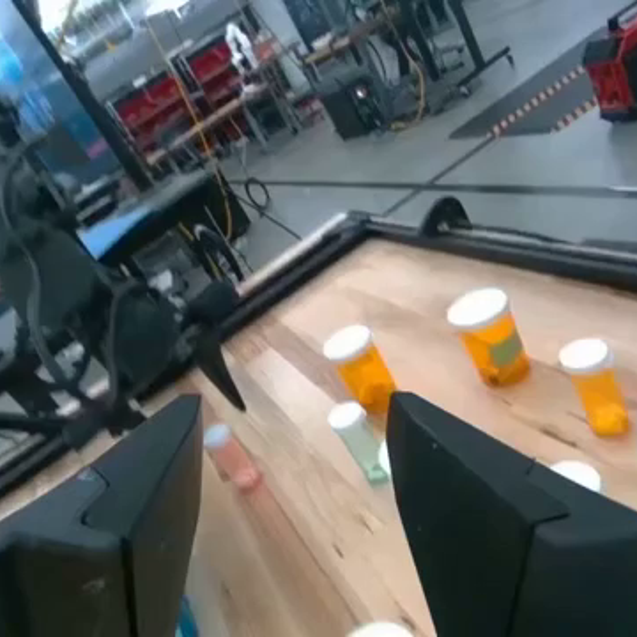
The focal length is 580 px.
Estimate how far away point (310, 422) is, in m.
0.553
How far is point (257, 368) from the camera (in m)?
0.712
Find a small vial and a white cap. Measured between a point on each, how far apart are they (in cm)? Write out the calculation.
Small vial: at (241, 475), depth ≈ 52.5 cm
White cap: at (476, 308), depth ≈ 43.9 cm
Difference across the image ≈ 23.3 cm
Depth difference = 52.5 - 43.9 = 8.6 cm
Distance = √(difference across the image² + depth difference²) = √(23.3² + 8.6²) = 24.8 cm
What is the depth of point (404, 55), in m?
5.269
